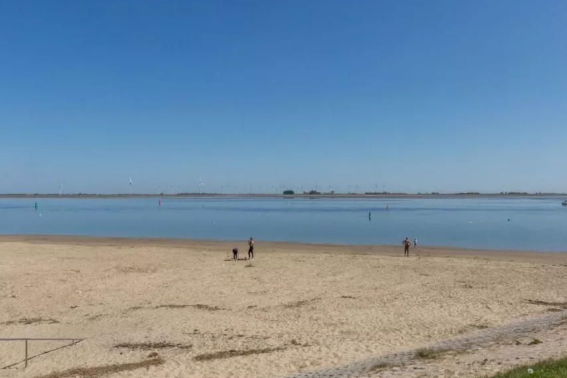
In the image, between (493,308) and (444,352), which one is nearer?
(444,352)

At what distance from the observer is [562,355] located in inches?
371

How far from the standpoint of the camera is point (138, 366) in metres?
12.8

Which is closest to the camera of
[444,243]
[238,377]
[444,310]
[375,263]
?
[238,377]

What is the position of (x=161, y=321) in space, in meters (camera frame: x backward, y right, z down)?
(-17.36, -4.37, 4.80)

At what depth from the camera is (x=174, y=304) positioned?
20090mm

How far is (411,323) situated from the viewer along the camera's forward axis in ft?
54.2

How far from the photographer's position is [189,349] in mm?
14212

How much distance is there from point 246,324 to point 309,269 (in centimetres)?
1237

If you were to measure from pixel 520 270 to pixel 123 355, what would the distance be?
23.5 meters

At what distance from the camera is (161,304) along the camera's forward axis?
66.3 ft

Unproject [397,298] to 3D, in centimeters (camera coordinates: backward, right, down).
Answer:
(-2067, 485, 472)

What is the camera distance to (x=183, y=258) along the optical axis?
34.3m

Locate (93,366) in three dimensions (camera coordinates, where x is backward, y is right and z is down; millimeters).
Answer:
(-12857, -5079, 4758)

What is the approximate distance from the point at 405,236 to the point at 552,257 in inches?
772

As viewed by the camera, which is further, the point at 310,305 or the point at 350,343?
the point at 310,305

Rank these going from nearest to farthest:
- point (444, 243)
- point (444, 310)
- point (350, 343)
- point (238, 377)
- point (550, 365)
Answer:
point (550, 365) → point (238, 377) → point (350, 343) → point (444, 310) → point (444, 243)

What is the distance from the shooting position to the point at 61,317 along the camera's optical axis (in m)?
18.2

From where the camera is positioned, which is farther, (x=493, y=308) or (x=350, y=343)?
(x=493, y=308)

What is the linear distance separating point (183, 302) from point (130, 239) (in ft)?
105

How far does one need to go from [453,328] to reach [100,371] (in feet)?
35.4

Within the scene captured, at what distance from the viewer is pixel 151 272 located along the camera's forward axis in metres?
28.0

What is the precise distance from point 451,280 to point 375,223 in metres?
50.8
